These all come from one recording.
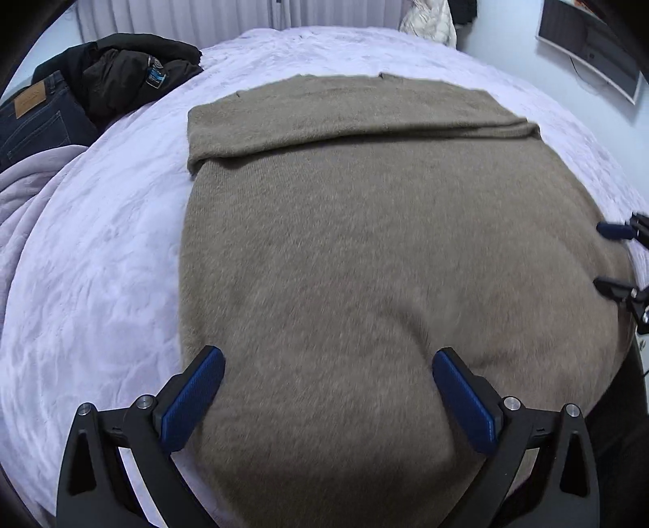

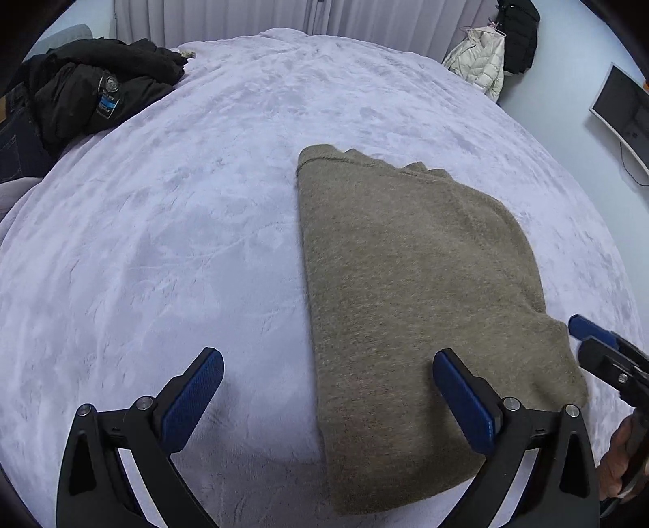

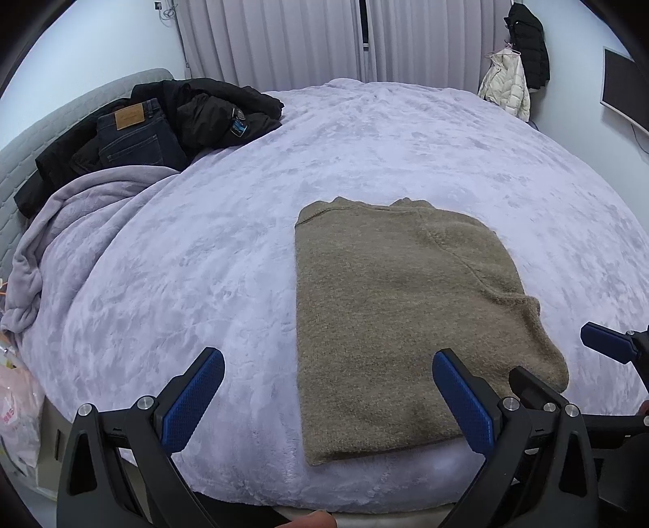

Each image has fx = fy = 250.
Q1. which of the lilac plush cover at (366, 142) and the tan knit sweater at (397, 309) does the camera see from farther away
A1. Of the two, the lilac plush cover at (366, 142) and the tan knit sweater at (397, 309), the farther is the lilac plush cover.

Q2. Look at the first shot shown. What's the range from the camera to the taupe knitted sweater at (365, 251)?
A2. Relative to the camera, the taupe knitted sweater at (365, 251) sits at a depth of 4.8 in.

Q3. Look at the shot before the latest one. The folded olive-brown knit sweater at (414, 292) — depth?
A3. The folded olive-brown knit sweater at (414, 292) sits 5.8 in from the camera.

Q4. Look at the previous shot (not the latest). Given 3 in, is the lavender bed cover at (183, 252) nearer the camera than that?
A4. nope

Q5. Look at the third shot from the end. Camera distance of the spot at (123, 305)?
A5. In camera coordinates, the spot at (123, 305) has a depth of 4.3 in.

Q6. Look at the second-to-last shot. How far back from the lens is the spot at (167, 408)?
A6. The spot at (167, 408) has a depth from the camera of 2.5 in.

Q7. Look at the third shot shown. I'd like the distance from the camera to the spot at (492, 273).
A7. The distance from the camera to the spot at (492, 273) is 7.2 in.

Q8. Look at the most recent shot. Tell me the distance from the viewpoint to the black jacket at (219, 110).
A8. The distance from the camera to the black jacket at (219, 110) is 19.9 in.

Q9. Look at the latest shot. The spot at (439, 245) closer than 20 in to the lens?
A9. yep

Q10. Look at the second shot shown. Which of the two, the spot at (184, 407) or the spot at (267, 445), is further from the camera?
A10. In terms of distance to the camera, between the spot at (184, 407) and the spot at (267, 445) the larger belongs to the spot at (267, 445).

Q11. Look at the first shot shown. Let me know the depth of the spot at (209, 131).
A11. The distance from the camera to the spot at (209, 131) is 7.4 in.

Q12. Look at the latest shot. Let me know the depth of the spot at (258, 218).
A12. Seen from the camera, the spot at (258, 218) lies at a depth of 13.6 in.

